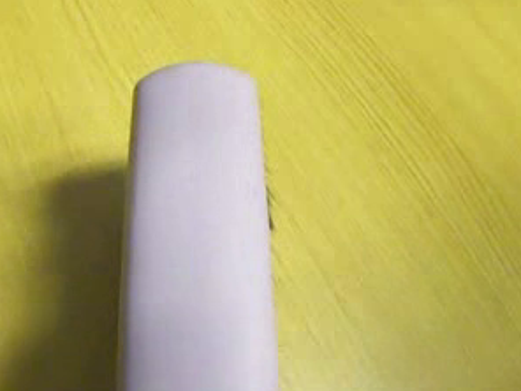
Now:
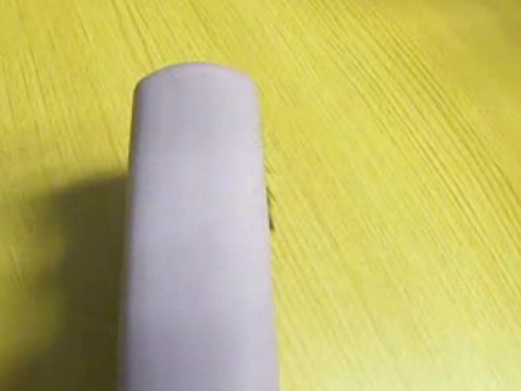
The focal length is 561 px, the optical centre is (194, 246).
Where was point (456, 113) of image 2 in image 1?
[408, 92]
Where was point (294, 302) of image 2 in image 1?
hidden
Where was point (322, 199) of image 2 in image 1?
[278, 181]
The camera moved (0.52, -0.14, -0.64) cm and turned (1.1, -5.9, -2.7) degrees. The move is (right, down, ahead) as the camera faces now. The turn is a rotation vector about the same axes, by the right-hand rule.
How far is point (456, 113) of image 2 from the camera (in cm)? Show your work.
Match in image 1: (408, 92)
Lens distortion: too large to triangulate
Depth ≈ 25.2 cm
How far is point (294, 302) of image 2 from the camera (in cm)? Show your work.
Match in image 1: hidden, so can't triangulate
Depth ≈ 20.7 cm
